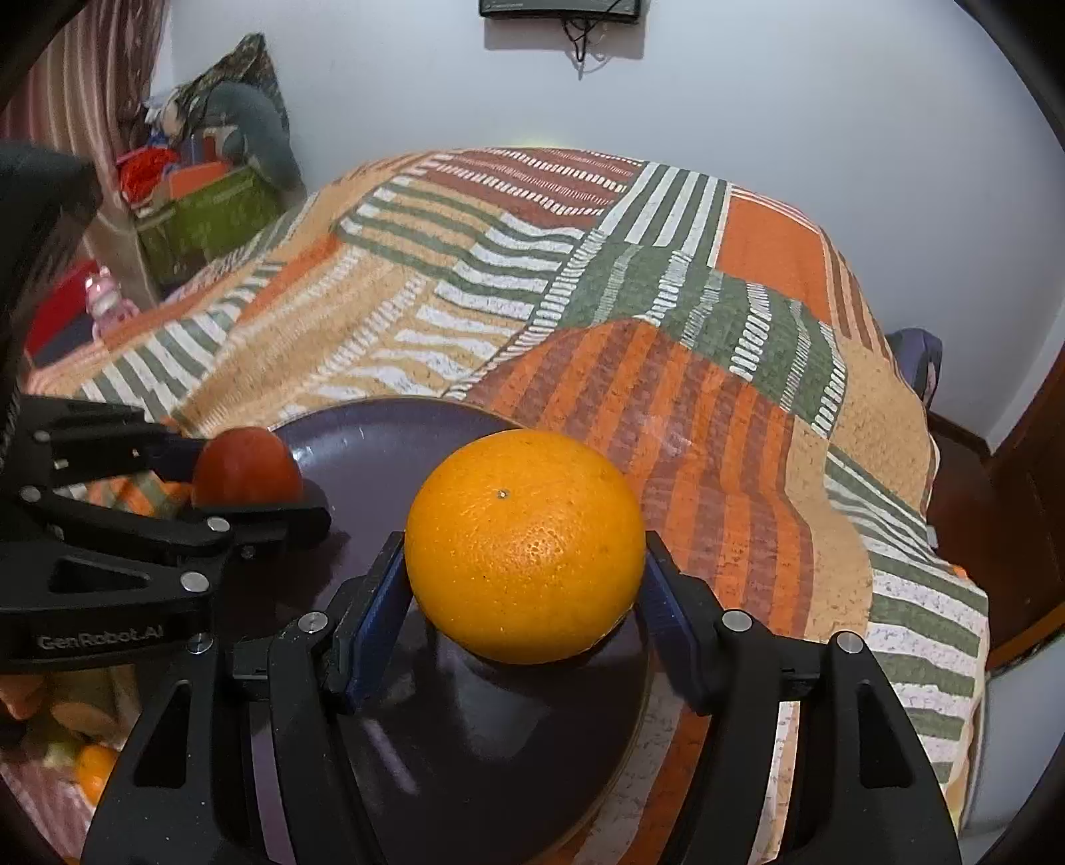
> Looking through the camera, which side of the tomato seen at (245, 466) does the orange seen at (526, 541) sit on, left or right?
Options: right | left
right
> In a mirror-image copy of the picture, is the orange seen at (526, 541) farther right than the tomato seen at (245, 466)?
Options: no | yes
no
